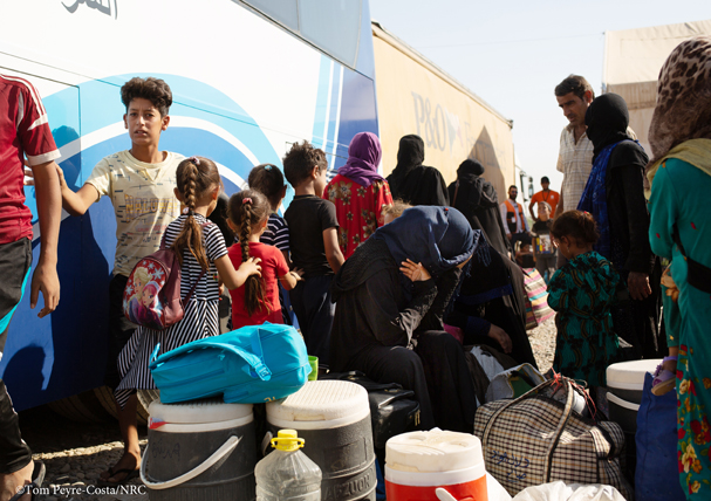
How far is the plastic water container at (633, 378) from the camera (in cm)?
238.7
